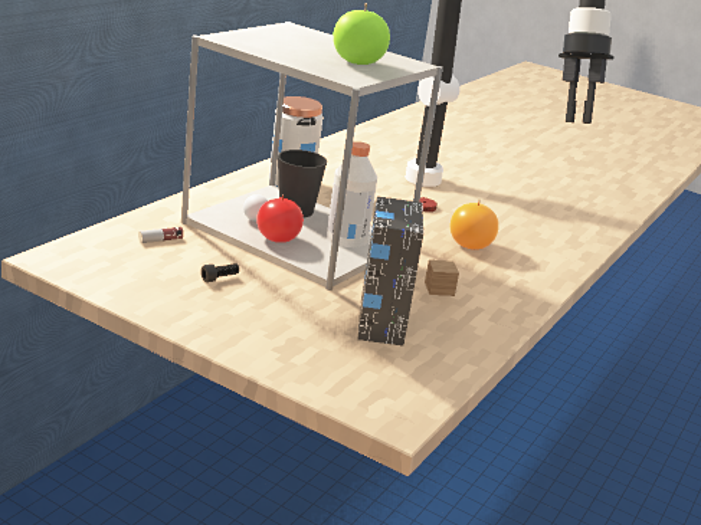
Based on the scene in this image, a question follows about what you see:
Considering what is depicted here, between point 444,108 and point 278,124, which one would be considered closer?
point 278,124

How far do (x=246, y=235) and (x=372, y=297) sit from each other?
0.320 metres

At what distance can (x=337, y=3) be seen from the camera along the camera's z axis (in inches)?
98.14

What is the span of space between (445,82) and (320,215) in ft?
1.172

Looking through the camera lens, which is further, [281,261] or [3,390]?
[3,390]

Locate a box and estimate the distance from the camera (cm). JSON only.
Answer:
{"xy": [390, 271], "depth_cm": 120.8}

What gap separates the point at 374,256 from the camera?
3.939 feet

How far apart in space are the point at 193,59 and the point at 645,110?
4.976 ft

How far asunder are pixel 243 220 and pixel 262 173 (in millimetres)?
248

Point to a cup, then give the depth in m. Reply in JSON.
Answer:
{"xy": [301, 179], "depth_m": 1.514}

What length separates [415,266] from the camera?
1204 millimetres

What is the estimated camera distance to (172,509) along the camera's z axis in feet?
6.699

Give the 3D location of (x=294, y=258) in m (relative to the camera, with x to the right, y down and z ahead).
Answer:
(-0.083, -0.007, 1.420)

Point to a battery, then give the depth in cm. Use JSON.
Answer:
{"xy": [160, 235], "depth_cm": 142.8}

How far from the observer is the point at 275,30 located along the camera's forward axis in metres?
1.476

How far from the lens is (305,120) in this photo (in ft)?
5.323

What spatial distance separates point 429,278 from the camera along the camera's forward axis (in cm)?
140.2

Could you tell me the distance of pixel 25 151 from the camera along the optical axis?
5.743ft

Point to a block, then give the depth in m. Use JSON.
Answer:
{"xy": [441, 278], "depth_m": 1.387}

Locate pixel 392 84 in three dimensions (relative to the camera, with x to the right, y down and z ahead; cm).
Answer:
(5.8, -24.6, 131.3)

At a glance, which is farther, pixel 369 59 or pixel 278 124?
pixel 278 124
